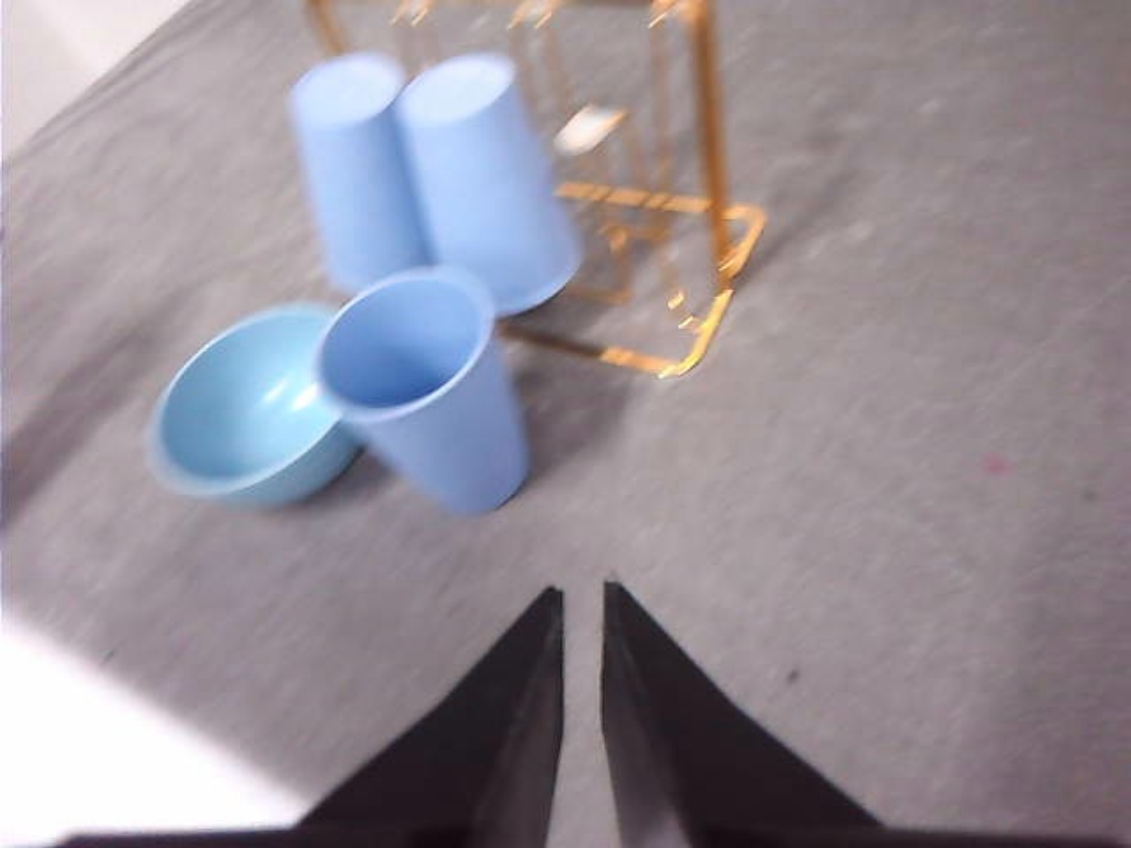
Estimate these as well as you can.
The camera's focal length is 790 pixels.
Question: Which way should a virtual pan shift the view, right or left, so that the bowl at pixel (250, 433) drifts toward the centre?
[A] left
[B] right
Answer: [A]

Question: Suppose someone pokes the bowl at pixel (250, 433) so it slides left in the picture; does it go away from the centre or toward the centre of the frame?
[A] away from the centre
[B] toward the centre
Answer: [A]

